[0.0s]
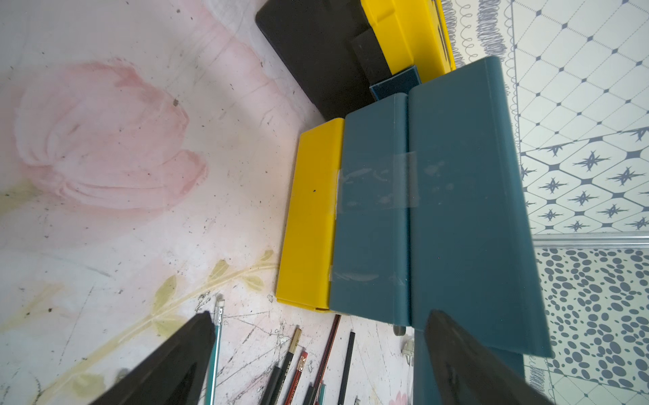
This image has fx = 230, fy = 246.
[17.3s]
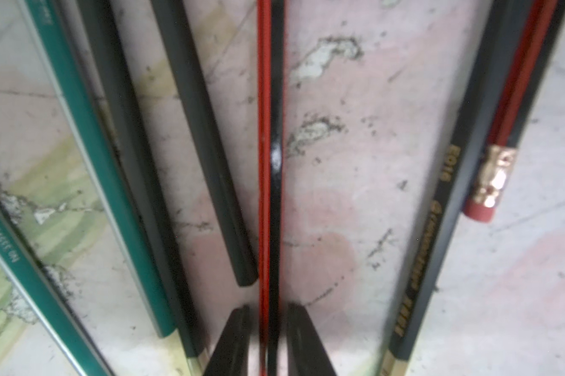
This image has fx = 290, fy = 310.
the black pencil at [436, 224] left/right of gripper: right
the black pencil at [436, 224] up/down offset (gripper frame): 4.0 centimetres up
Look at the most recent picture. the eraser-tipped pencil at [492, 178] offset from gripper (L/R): 5.6 centimetres to the right
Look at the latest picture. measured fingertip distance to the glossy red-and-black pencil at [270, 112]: 6.7 centimetres
